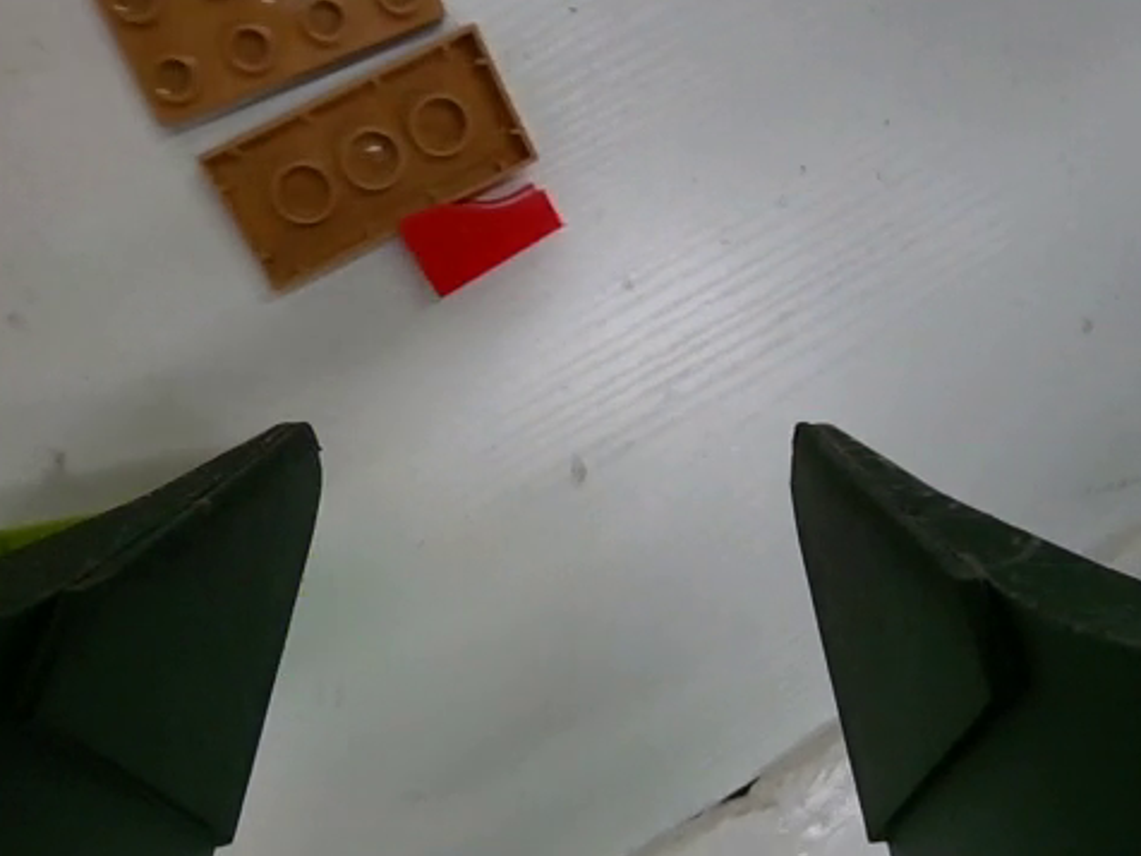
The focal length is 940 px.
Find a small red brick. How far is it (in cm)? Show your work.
Position in the image: (483, 240)
Edge pixels: (416, 263), (545, 189)
Size in pixels = sqrt((545 - 416)**2 + (263 - 189)**2) = 149 px
True size ~ 3.2 cm
Depth = focal length * true size / size in pixels = 940 * 3.2 / 149 = 20.2 cm
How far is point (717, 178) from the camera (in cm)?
22.7
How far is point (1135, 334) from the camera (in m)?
0.264
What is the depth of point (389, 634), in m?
0.238
